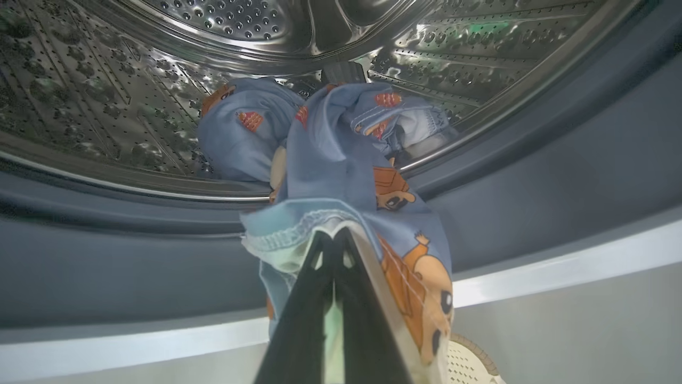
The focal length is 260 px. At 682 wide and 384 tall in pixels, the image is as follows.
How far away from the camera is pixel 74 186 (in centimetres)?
12.8

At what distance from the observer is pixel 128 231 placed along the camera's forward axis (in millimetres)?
143

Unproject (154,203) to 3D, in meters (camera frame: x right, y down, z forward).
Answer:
(-0.114, 0.011, 0.156)

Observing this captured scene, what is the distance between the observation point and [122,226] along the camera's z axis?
141 millimetres

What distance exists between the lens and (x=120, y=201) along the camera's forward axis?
0.468 ft

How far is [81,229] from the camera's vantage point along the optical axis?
12.5cm

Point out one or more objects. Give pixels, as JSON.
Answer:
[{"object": "grey gasket", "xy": [533, 186]}, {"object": "steel drum", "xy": [106, 96]}]

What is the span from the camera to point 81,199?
0.421ft

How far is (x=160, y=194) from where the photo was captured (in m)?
0.159

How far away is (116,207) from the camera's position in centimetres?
14.0
